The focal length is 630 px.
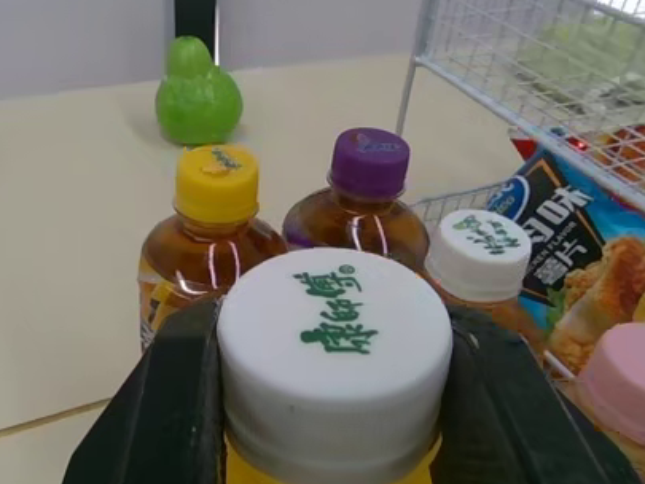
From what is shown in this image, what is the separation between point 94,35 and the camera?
727 millimetres

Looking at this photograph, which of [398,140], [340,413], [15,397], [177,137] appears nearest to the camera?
[340,413]

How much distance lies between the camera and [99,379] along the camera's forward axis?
322mm

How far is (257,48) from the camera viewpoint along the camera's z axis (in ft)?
2.851

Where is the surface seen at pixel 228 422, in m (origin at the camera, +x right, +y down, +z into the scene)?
(-0.012, 0.024, 0.081)

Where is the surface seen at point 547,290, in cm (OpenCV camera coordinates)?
(10.8, 2.4, 31.4)

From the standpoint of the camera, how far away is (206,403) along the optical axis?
70 millimetres

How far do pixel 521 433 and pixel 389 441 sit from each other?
0.66 inches

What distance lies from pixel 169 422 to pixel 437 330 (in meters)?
0.036

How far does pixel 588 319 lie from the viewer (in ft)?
0.989

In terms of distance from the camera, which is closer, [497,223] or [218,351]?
[218,351]

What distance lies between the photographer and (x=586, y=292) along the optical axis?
304 millimetres

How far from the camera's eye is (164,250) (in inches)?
8.90

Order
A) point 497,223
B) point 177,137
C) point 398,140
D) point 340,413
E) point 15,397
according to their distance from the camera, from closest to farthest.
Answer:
point 340,413 → point 497,223 → point 398,140 → point 15,397 → point 177,137

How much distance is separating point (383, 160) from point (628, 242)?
14.2cm

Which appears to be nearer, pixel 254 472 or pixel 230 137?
pixel 254 472

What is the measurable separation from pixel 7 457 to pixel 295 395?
10.47 inches

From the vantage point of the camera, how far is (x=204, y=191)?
21.1 centimetres

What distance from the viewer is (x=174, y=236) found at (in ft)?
0.745

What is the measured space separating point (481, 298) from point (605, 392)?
5.2cm

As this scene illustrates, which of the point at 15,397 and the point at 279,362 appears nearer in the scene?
the point at 279,362

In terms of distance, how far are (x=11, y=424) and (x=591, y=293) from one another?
28.5 cm

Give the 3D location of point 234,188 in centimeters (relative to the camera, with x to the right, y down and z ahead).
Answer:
(-3.0, -1.8, 21.3)
